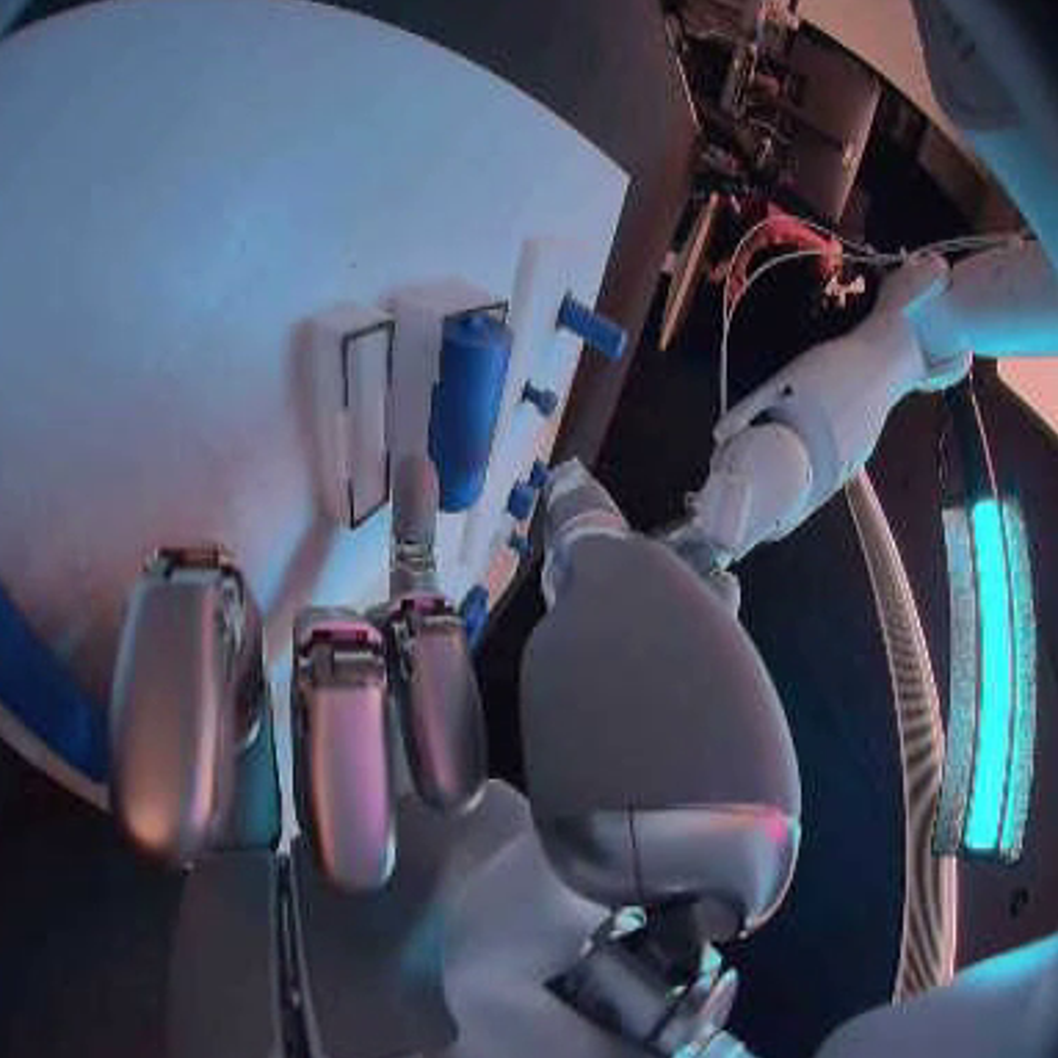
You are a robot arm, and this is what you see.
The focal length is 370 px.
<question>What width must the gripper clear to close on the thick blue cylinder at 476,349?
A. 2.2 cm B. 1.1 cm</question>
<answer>A</answer>
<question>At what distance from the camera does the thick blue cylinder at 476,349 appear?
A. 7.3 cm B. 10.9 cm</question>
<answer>B</answer>
